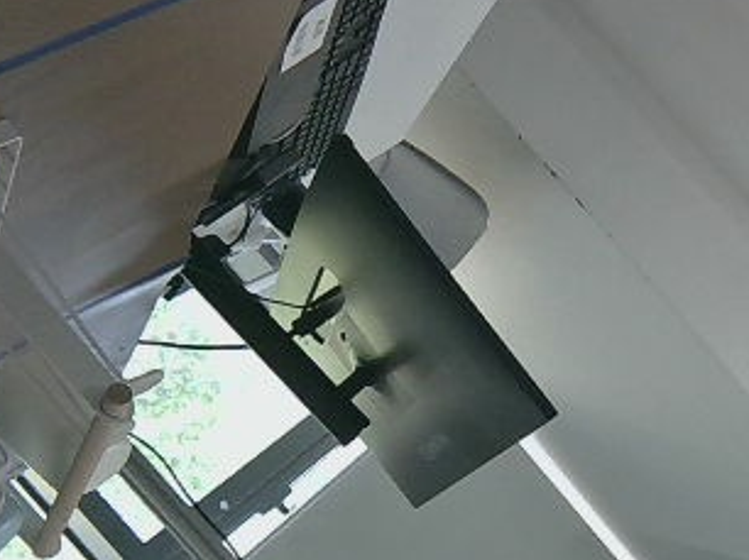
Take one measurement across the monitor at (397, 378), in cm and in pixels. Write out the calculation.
Actual span ≈ 31.2 cm
Edges: (289, 237), (469, 472)
Apparent span = √((469 - 289)² + (472 - 237)²) = 296 px
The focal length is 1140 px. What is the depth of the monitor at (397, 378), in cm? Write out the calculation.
Depth = focal length × actual span / apparent span = 1140 × 31.2 / 296 = 120.2 cm
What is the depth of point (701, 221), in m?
2.474
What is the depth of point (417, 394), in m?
1.180
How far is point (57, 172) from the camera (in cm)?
73.3
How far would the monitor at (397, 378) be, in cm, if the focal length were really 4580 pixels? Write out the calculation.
Depth = focal length × actual span / apparent span = 4580 × 31.2 / 296 = 482.8 cm
